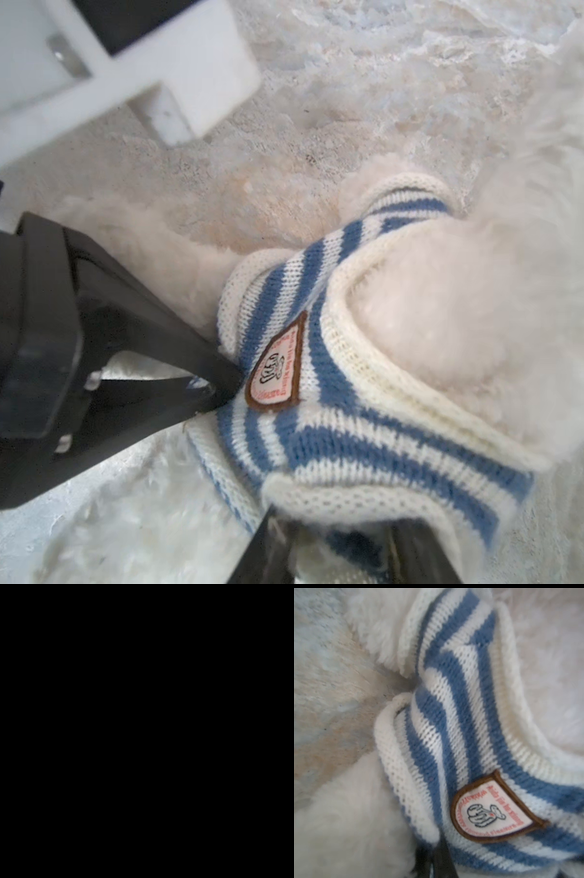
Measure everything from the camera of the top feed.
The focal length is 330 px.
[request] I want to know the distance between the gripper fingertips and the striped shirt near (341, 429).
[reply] 2.7 cm.
